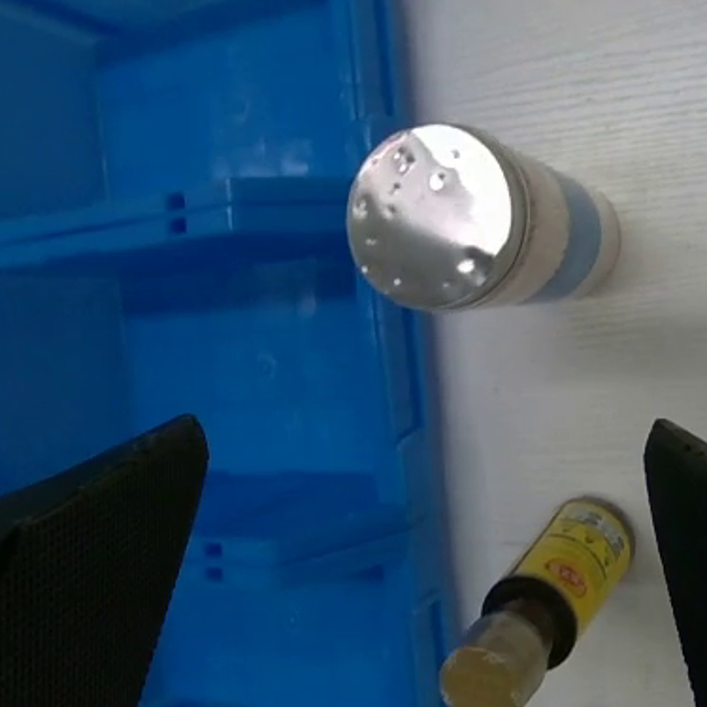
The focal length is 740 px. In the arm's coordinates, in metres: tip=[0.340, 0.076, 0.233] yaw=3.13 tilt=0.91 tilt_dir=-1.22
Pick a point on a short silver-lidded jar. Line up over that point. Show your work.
Short silver-lidded jar: at (460, 221)
Going straight down, the gripper lands at: (636, 360)
Offset right in the image ≈ -0.023 m
Offset up in the image ≈ 0.051 m
Image right, in the arm's axes = (cos(yaw), sin(yaw)) = (cos(3.13), sin(3.13)) = (-1.000, 0.012)
Image up, in the arm's axes = (-sin(yaw), cos(yaw)) = (-0.012, -1.000)
Move = offset right * image right + offset up * image up = -0.023 * (-1.000, 0.012) + 0.051 * (-0.012, -1.000) = (0.022, -0.051) m
New position = tip + move = (0.340, 0.076) + (0.022, -0.051) = (0.362, 0.025) m
Distance to move = sqrt(0.022^2 + (-0.051)^2) = 0.056 m
Lined up already (within 0.02 m)? 0.056 >= 0.02, so no
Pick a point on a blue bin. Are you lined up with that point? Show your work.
Blue bin: at (155, 76)
Going straight down, the gripper lands at: (636, 360)
Offset right in the image ≈ -0.293 m
Offset up in the image ≈ 0.165 m
Image right, in the arm's axes = (cos(yaw), sin(yaw)) = (cos(3.13), sin(3.13)) = (-1.000, 0.012)
Image up, in the arm's axes = (-sin(yaw), cos(yaw)) = (-0.012, -1.000)
Move = offset right * image right + offset up * image up = -0.293 * (-1.000, 0.012) + 0.165 * (-0.012, -1.000) = (0.291, -0.169) m
New position = tip + move = (0.340, 0.076) + (0.291, -0.169) = (0.631, -0.093) m
Distance to move = sqrt(0.291^2 + (-0.169)^2) = 0.337 m
Lined up (within 0.02 m)? 0.337 >= 0.02, so no
